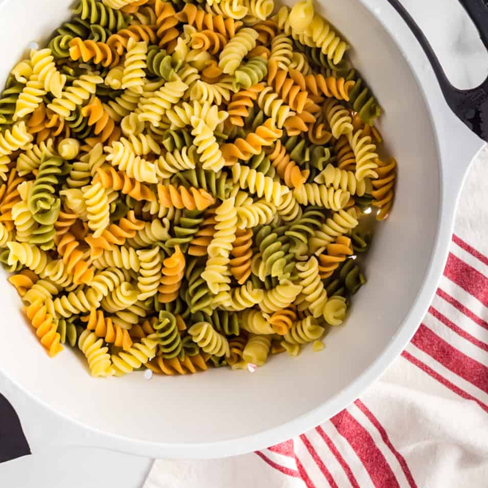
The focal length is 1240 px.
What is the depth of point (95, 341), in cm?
70.2
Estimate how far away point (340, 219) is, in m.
0.698
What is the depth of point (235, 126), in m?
0.715
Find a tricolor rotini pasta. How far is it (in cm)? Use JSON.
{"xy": [184, 177], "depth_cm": 70.3}
